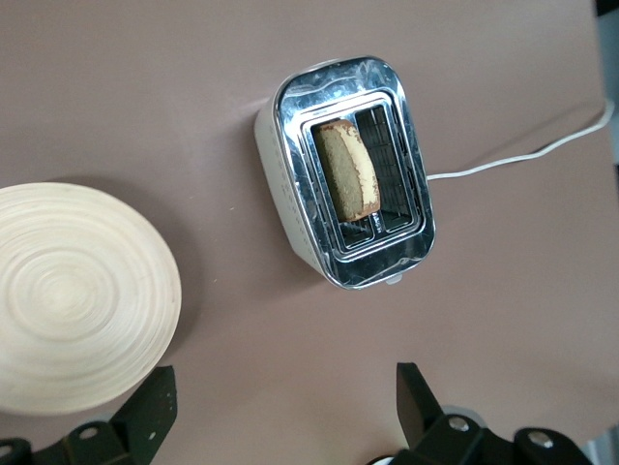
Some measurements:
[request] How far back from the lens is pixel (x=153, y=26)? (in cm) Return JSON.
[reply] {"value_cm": 49.1}
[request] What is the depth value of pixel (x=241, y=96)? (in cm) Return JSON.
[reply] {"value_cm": 53.3}
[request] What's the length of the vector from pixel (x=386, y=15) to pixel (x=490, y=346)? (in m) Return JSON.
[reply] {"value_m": 0.620}
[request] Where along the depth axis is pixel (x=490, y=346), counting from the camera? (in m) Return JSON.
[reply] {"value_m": 0.723}
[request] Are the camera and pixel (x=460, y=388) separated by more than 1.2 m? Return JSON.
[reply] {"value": false}
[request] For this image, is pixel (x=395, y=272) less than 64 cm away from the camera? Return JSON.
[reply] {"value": true}
